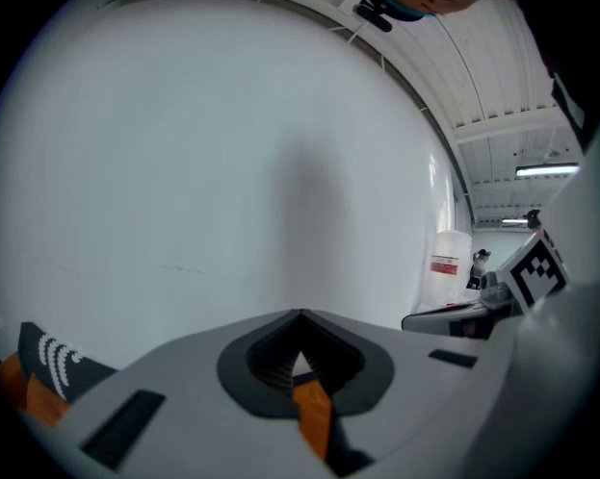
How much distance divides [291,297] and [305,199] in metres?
0.278

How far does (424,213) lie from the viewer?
2.572 feet

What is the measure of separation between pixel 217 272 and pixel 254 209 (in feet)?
0.573

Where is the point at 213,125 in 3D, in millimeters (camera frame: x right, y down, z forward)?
(-215, -288, 275)

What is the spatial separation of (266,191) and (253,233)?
0.354 ft

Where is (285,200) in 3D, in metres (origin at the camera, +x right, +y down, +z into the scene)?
(-0.038, -0.102, 0.370)

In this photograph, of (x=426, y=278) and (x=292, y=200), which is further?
(x=426, y=278)

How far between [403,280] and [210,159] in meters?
0.949

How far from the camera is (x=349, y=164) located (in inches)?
18.33

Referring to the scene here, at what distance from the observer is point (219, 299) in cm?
30.4

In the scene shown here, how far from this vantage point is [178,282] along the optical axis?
26.3 cm

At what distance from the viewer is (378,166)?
545 millimetres

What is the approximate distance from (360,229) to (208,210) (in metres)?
0.471

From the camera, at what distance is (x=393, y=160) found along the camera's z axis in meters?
0.601

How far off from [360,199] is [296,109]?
37.5cm

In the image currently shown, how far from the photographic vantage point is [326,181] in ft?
1.391

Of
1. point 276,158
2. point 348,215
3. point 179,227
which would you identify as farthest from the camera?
point 348,215

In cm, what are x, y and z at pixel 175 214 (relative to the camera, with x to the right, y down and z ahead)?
(-27.2, -5.5, 25.8)

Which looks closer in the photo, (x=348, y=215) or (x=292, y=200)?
(x=292, y=200)

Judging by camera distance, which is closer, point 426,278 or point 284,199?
point 284,199

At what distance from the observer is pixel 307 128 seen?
389 millimetres

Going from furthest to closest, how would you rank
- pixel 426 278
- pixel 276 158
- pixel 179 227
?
1. pixel 426 278
2. pixel 276 158
3. pixel 179 227

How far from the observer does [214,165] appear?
0.289 m
